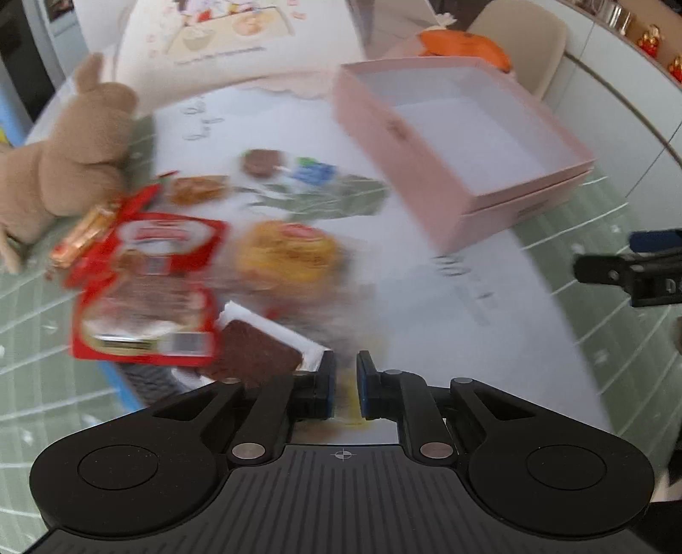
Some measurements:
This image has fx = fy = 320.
Q: I wonder if the surface at (463, 319) is further away from the camera than the surface at (309, 32). Reply YES or NO.
A: NO.
Q: Of the surface at (224, 387) and the surface at (547, 329), which has the smaller depth?
A: The surface at (224, 387).
Q: What is the depth value of the surface at (430, 47)? A rough figure will do.
A: 318 mm.
